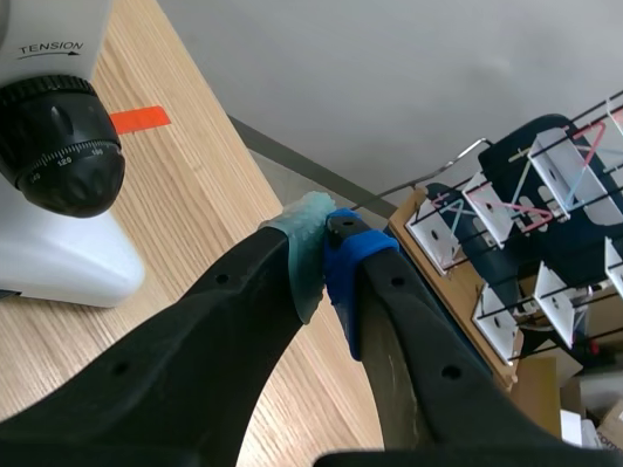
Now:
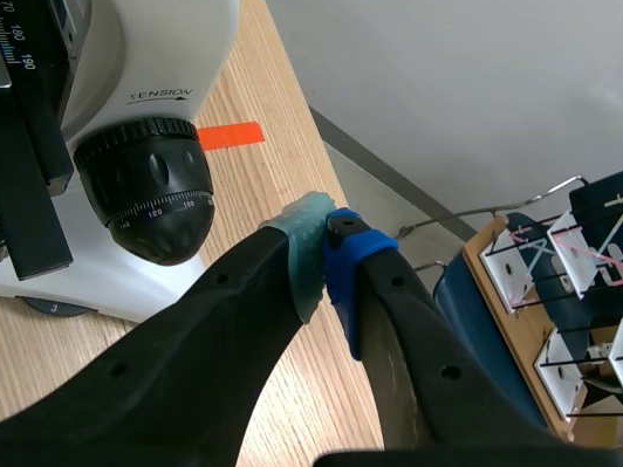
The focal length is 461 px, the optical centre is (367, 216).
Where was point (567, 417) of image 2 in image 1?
[509, 361]
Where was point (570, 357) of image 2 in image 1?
[502, 305]
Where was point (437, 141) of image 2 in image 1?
[349, 126]
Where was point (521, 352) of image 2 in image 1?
[459, 310]
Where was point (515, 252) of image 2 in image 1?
[438, 217]
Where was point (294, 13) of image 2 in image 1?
[186, 16]
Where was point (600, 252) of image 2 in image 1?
[512, 203]
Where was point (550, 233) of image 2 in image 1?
[465, 193]
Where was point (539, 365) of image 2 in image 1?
[476, 319]
